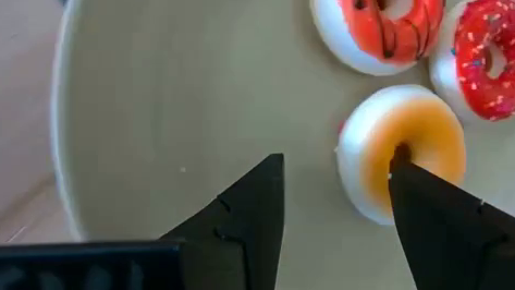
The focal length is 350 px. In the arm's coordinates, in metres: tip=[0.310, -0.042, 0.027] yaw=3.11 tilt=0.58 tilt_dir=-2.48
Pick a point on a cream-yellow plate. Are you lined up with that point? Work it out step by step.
Cream-yellow plate: pixel (73, 84)
Going straight down, the gripper lands at: (313, 164)
Offset right in the image ~ -0.070 m
Offset up in the image ~ 0.025 m
Image right, in the arm's axes = (cos(yaw), sin(yaw)) = (cos(3.11), sin(3.11)) = (-1.000, 0.032)
Image up, in the arm's axes = (-sin(yaw), cos(yaw)) = (-0.032, -1.000)
Move = offset right * image right + offset up * image up = -0.070 * (-1.000, 0.032) + 0.025 * (-0.032, -1.000) = (0.069, -0.027) m
Target = tip + move = (0.310, -0.042) + (0.069, -0.027) = (0.379, -0.069) m
Length of the move = sqrt(0.069**2 + (-0.027)**2) = 0.074 m
Lined up (within 0.02 m)? 0.074 >= 0.02, so no
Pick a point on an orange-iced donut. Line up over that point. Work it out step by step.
Orange-iced donut: pixel (437, 118)
Going straight down, the gripper lands at: (313, 164)
Offset right in the image ~ 0.036 m
Offset up in the image ~ 0.017 m
Image right, in the arm's axes = (cos(yaw), sin(yaw)) = (cos(3.11), sin(3.11)) = (-1.000, 0.032)
Image up, in the arm's axes = (-sin(yaw), cos(yaw)) = (-0.032, -1.000)
Move = offset right * image right + offset up * image up = 0.036 * (-1.000, 0.032) + 0.017 * (-0.032, -1.000) = (-0.037, -0.016) m
Target = tip + move = (0.310, -0.042) + (-0.037, -0.016) = (0.273, -0.058) m
Length of the move = sqrt((-0.037)**2 + (-0.016)**2) = 0.040 m
Lined up already (within 0.02 m)? 0.040 >= 0.02, so no
